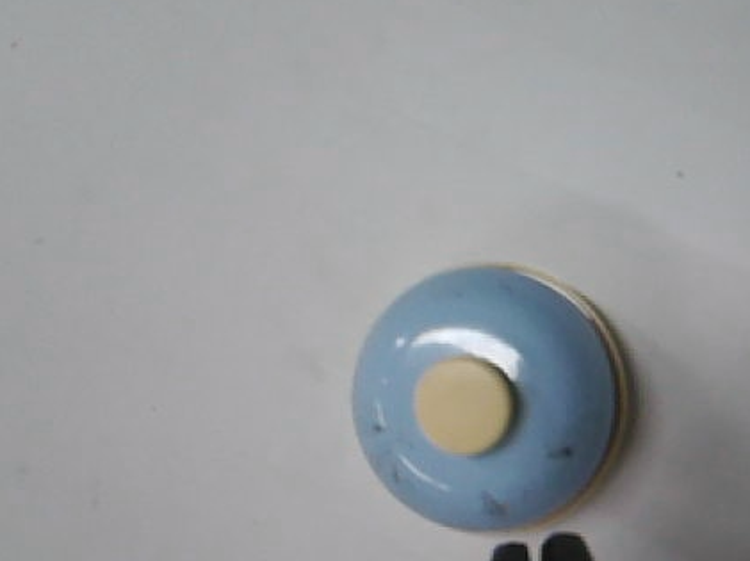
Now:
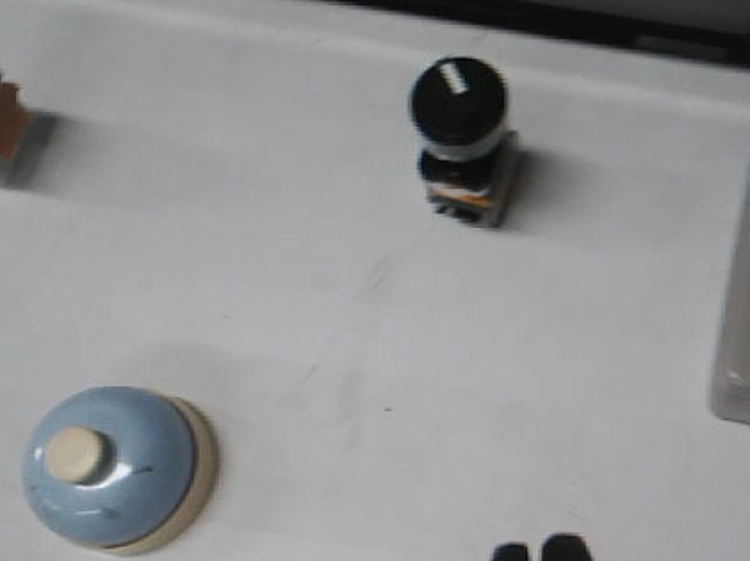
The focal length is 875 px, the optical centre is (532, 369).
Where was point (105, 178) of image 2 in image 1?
out of view
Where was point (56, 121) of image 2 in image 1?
out of view
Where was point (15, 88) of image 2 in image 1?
out of view
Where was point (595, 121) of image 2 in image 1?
out of view
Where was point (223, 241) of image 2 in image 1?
[701, 41]
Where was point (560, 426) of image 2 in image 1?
out of view
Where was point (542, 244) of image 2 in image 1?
out of view
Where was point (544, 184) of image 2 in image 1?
out of view
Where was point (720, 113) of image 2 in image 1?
out of view
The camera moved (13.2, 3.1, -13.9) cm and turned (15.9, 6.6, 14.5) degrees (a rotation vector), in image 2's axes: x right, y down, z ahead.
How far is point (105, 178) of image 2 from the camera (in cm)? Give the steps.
Same point in image 1: out of view, so can't triangulate
Depth by eye ≈ 38.2 cm
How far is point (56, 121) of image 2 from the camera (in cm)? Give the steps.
Same point in image 1: out of view, so can't triangulate
Depth by eye ≈ 39.1 cm
